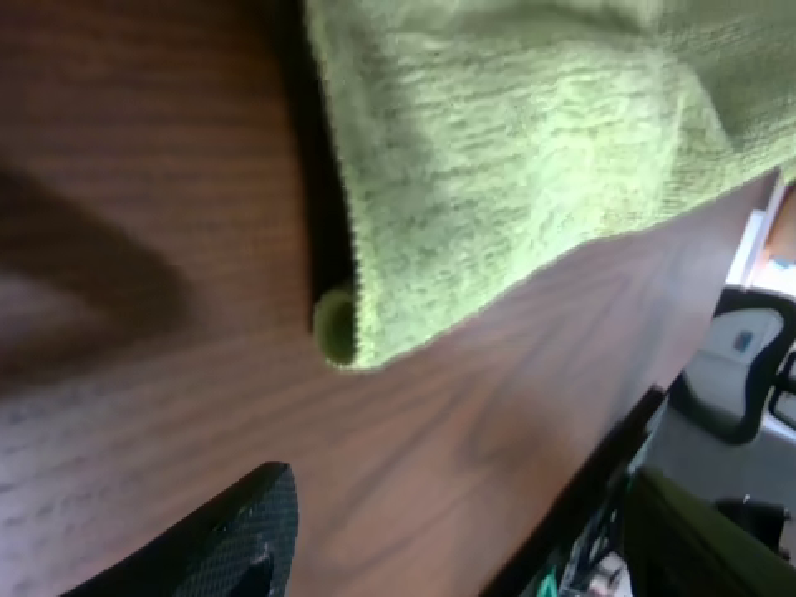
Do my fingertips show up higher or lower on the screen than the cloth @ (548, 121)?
lower
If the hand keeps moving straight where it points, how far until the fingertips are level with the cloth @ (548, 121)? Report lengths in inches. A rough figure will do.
3 inches
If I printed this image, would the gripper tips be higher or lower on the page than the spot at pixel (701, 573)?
higher
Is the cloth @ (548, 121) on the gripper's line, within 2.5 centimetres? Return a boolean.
false
